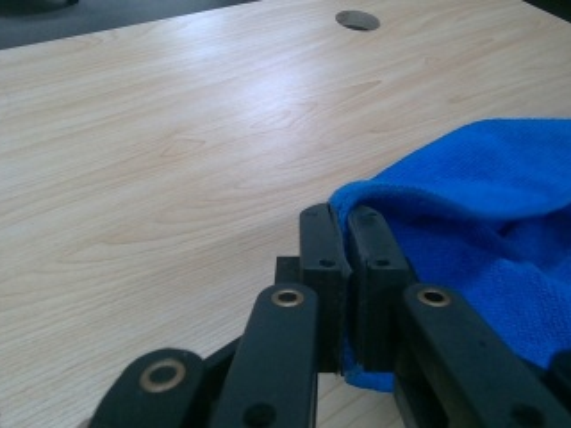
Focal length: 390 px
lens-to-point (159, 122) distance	28.8 cm
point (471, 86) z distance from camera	35.1 cm
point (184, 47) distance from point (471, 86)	26.7 cm
